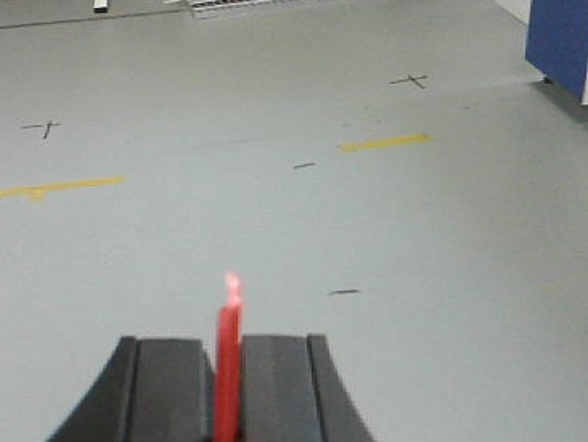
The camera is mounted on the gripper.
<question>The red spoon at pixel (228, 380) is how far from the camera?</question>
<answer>about 11 centimeters</answer>
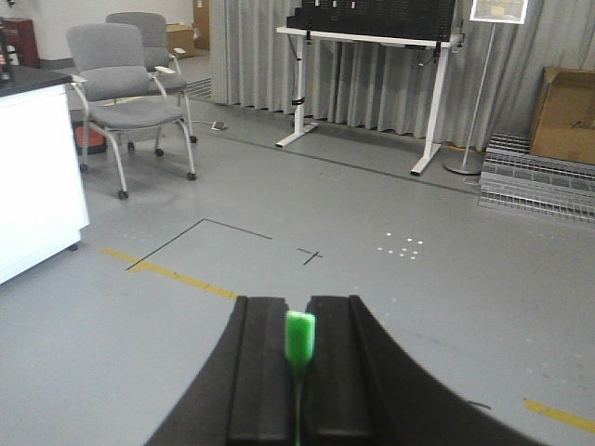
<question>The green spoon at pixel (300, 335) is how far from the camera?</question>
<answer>about 10 centimeters</answer>
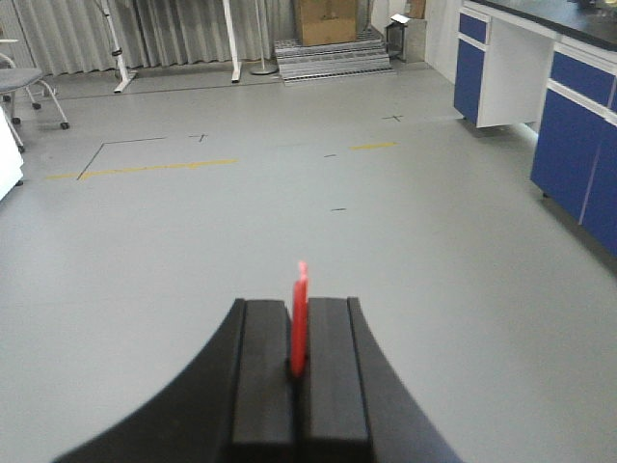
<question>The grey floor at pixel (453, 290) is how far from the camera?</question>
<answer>about 163 centimeters</answer>
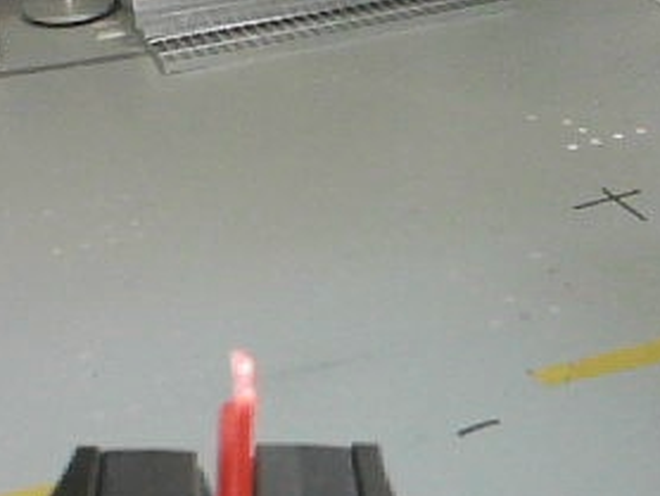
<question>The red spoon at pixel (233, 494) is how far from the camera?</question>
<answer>about 11 centimeters</answer>
